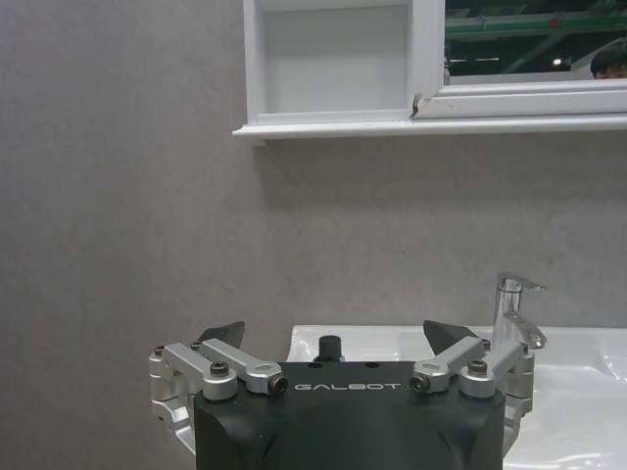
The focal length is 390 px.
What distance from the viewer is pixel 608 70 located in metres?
0.613

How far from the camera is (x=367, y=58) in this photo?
27.83 inches

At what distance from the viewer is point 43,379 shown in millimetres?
851

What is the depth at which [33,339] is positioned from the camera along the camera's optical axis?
0.840 metres

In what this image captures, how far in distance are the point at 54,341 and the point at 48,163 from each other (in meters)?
0.387

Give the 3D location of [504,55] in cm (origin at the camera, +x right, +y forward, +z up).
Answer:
(31.1, 62.4, 30.3)

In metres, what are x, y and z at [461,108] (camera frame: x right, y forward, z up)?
(0.231, 0.598, 0.206)

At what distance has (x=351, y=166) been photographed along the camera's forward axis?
733 mm

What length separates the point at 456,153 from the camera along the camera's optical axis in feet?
2.340

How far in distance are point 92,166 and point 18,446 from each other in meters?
0.680

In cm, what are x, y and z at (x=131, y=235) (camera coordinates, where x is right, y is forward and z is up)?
(-37.8, 79.0, 0.9)

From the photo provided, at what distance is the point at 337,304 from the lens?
2.530 feet

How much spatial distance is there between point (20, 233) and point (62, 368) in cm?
31.0

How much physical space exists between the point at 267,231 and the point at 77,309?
17.93 inches

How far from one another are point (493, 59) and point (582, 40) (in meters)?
0.140

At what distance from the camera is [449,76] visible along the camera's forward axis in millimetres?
632

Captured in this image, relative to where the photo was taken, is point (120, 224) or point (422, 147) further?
point (120, 224)

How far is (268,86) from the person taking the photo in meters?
0.724

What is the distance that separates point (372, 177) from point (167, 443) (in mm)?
728

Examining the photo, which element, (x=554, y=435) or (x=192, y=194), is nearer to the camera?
(x=554, y=435)
